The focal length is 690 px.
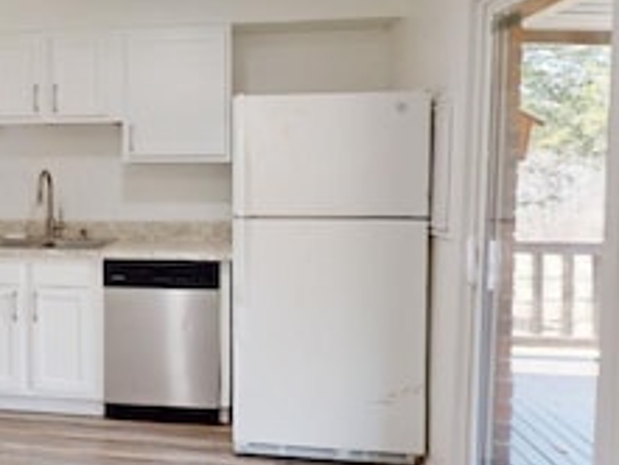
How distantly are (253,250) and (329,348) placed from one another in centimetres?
55

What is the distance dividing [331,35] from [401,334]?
5.85 feet

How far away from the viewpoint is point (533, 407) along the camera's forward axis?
8.74 feet

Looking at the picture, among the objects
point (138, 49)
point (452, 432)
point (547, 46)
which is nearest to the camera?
point (547, 46)

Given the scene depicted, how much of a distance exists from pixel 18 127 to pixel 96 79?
0.69 meters

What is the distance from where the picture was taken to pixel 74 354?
3.46m

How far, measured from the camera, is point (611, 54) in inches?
77.6

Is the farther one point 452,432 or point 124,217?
point 124,217

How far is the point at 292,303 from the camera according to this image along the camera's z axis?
326 cm

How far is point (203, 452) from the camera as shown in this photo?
10.8 feet

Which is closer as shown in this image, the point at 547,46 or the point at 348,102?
the point at 547,46

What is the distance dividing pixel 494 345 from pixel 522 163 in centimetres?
68

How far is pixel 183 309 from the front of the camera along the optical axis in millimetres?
3496

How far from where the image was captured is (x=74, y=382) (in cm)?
347

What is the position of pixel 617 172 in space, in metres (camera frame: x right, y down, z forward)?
(0.69, -0.16, 1.94)

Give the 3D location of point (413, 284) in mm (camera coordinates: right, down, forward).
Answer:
(398, 216, 3300)

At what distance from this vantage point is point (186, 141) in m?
3.70

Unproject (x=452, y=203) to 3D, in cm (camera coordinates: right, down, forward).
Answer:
(52, -13, 306)

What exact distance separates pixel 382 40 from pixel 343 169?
1273mm

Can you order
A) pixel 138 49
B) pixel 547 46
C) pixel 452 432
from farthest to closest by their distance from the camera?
pixel 138 49
pixel 452 432
pixel 547 46

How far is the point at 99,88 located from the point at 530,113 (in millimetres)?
2132

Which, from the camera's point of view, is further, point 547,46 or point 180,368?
point 180,368

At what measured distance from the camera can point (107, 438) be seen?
330 centimetres
